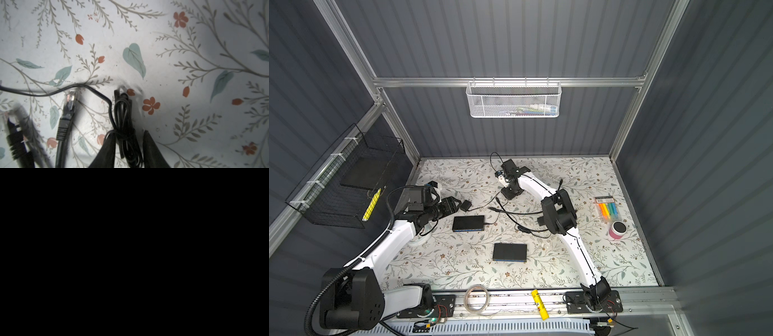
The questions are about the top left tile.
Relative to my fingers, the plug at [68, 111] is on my left.
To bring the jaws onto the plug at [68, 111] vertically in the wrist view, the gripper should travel 2.0 cm up.
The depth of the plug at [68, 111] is 9.6 cm.
